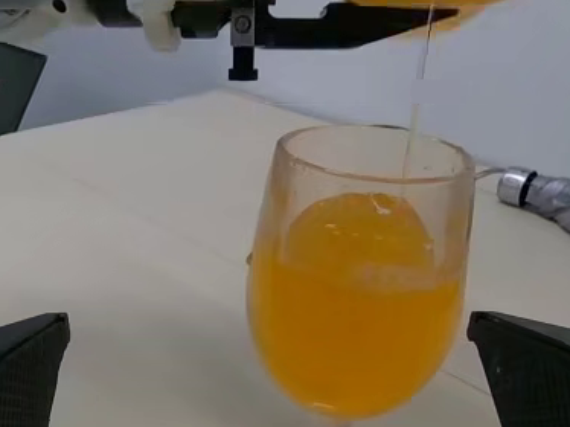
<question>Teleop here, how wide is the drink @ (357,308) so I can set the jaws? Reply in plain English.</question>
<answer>The estimated width of the drink @ (357,308) is 6.5 cm.</answer>
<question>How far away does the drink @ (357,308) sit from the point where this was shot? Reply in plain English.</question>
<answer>From the viewpoint of this photo, the drink @ (357,308) is 16.9 cm away.</answer>
